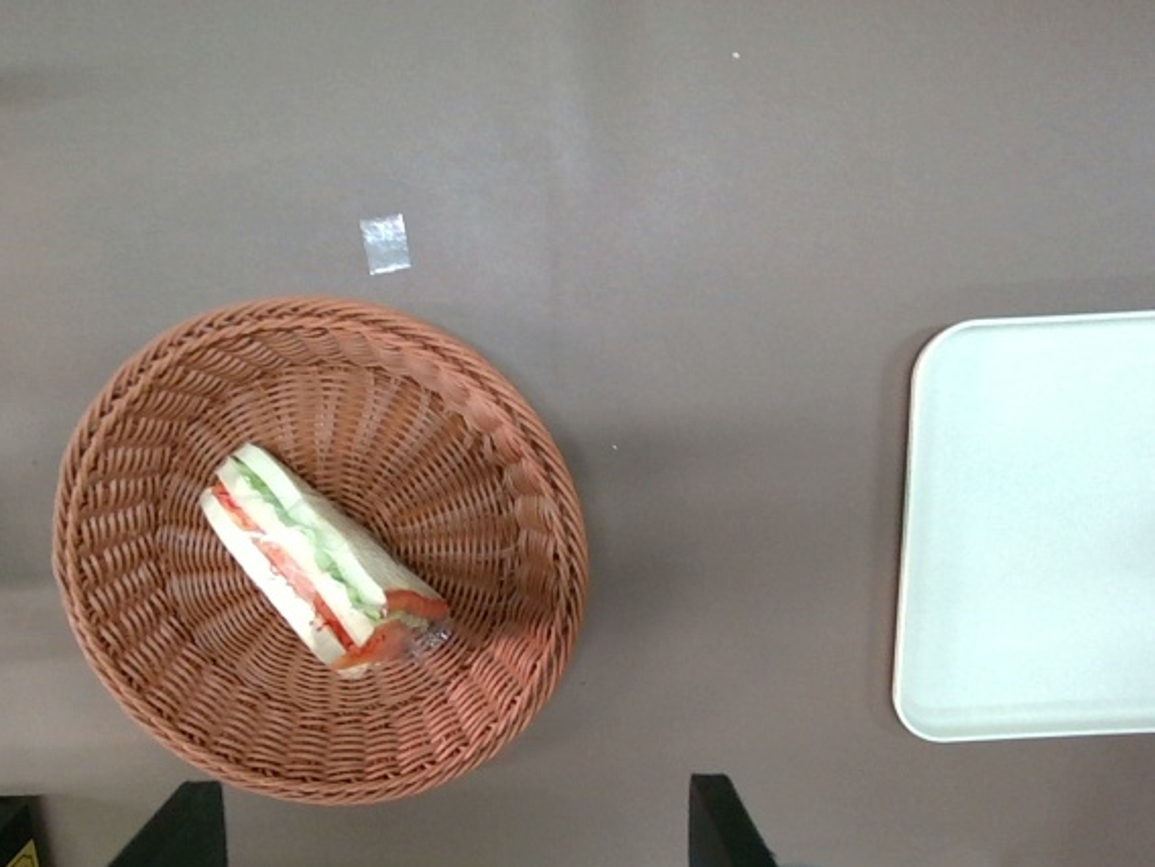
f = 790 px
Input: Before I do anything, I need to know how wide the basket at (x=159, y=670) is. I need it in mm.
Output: Approx. 296 millimetres
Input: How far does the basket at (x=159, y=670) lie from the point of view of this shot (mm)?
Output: Approx. 473 millimetres
